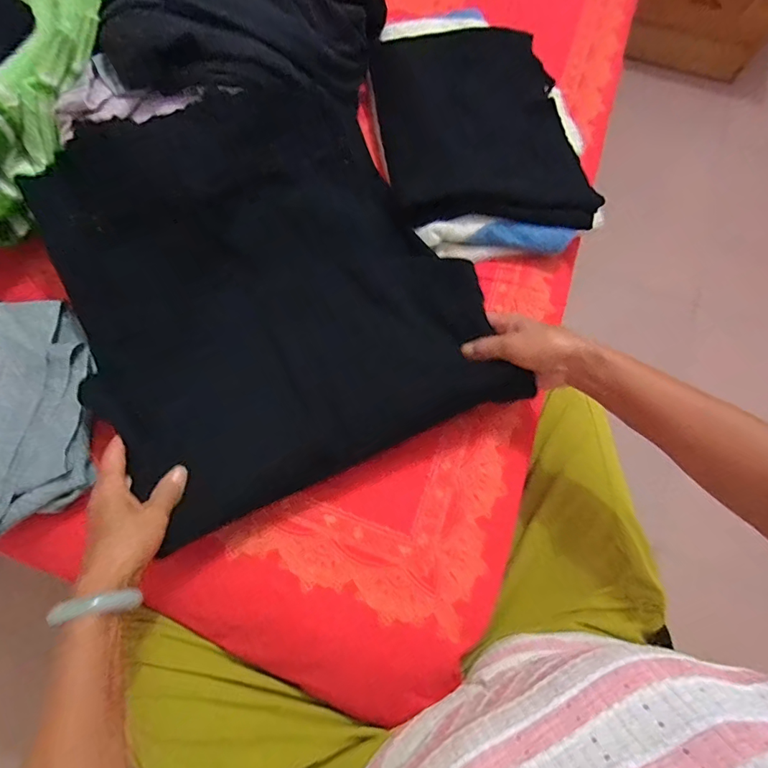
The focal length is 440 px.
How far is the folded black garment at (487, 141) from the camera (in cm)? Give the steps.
Edge pixels: (375, 46), (593, 226)
True span ≈ 39.9 cm
Span in the image = √((593 − 375)² + (226 − 46)²) = 283 px
Distance = focal length × true span ÷ span in the image = 440 × 39.9 ÷ 283 = 62.0 cm
